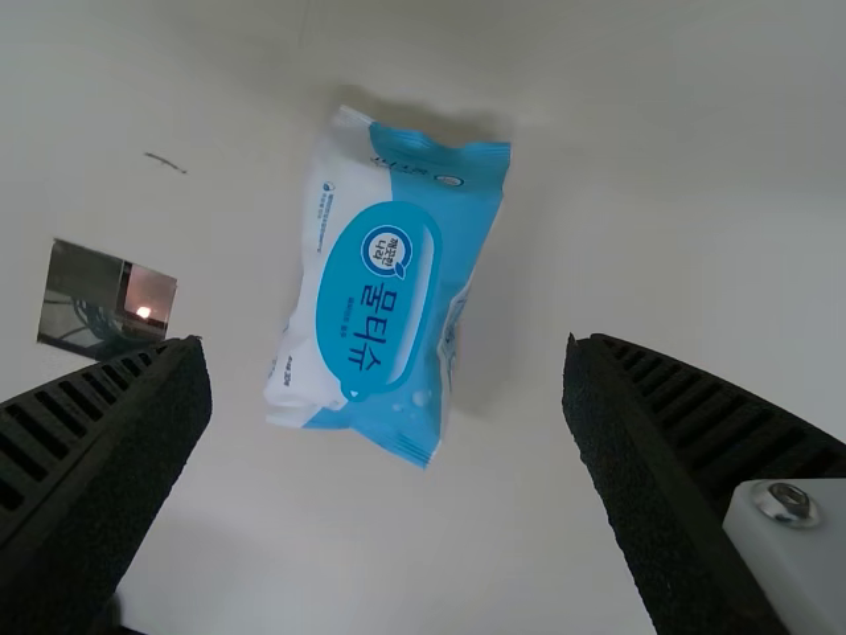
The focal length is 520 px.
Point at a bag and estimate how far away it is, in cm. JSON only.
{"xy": [401, 205], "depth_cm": 20.4}
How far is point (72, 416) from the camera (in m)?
0.08
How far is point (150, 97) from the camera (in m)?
0.26
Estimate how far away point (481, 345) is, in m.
0.27
